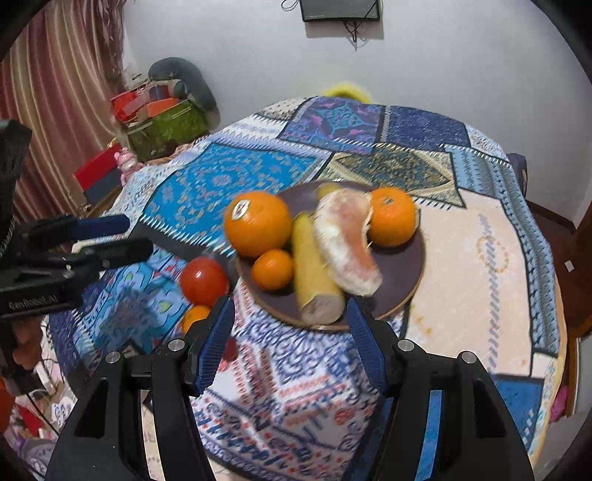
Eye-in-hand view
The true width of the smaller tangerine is 3.7cm.
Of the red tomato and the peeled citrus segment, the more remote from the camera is the red tomato.
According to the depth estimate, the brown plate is 20.3cm from the camera.
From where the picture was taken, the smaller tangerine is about 18.9cm away.
